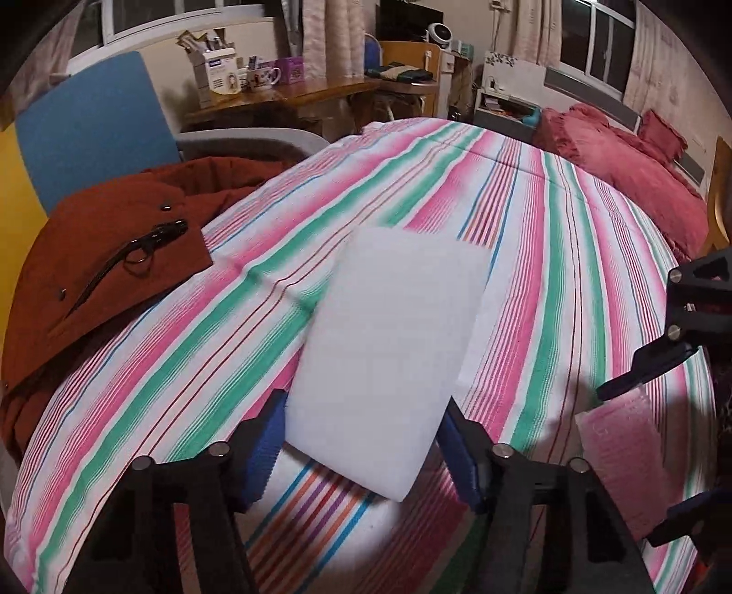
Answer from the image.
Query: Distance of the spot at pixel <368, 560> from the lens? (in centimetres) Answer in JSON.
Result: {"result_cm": 8.4}
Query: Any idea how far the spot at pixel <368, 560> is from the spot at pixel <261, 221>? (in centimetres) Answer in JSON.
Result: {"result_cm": 23.6}
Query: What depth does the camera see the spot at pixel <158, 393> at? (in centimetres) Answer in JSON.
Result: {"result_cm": 12.6}
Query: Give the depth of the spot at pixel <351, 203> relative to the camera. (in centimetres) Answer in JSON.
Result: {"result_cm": 22.3}
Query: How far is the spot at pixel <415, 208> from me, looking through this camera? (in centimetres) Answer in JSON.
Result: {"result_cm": 22.0}
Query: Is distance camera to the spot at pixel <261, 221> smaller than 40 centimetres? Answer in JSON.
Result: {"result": true}
